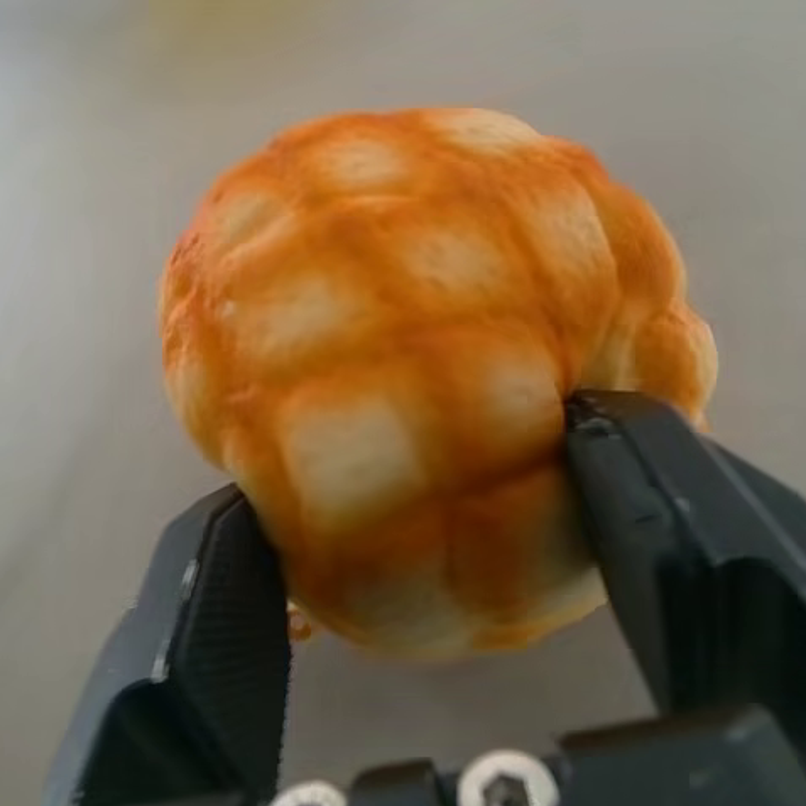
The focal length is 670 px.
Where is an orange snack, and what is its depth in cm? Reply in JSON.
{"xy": [392, 291], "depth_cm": 7.9}
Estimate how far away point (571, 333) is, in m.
0.087
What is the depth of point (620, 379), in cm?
9.5
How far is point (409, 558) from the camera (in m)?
0.082
